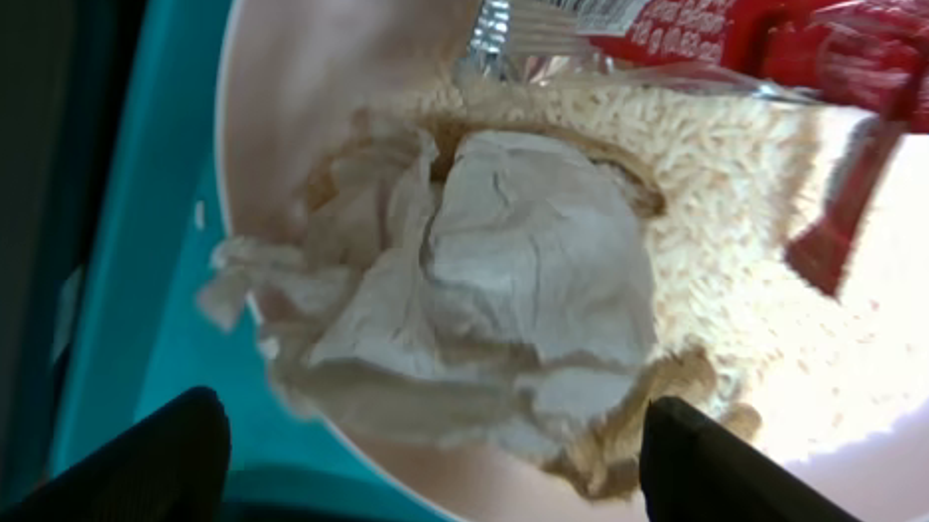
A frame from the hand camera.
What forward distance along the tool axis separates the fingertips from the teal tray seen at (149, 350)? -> 0.055 m
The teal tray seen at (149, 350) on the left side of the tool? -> yes
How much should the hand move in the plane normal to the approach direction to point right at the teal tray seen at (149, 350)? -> left: 0.070 m, then down: 0.033 m
